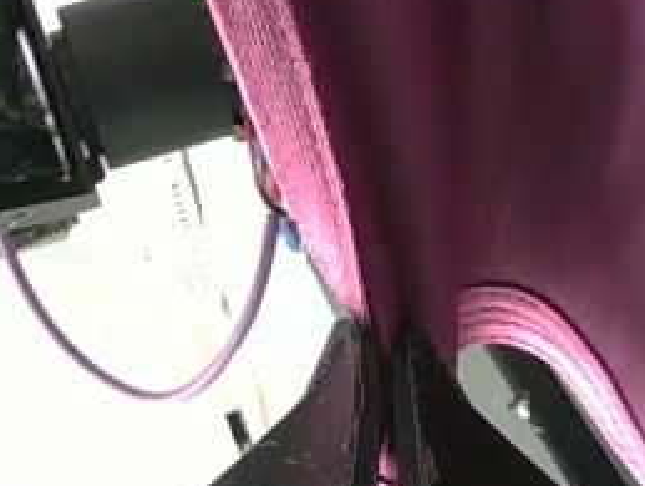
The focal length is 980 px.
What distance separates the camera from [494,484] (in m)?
0.084

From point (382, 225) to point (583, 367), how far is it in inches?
2.38

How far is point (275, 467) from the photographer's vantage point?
89mm

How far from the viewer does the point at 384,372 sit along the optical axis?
0.122 m

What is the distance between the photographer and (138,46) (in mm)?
349

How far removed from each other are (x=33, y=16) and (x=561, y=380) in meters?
0.240

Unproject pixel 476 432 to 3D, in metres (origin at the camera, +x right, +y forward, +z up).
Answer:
(0.015, 0.097, -0.019)

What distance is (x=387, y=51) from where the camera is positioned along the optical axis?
0.129 meters

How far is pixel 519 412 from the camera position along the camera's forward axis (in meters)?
0.213

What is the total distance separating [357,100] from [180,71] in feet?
0.771

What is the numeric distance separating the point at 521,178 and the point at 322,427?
0.080 m

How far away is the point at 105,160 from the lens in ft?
1.205

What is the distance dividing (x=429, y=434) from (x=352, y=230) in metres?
0.043

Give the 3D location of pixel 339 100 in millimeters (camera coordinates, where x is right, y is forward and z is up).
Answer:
(2, 129, 19)

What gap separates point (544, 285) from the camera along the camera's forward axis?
0.562 feet

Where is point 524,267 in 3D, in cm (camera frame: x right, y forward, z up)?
(3.6, 17.0, -0.4)

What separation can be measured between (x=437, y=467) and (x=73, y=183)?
0.284 meters

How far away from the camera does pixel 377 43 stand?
128 millimetres
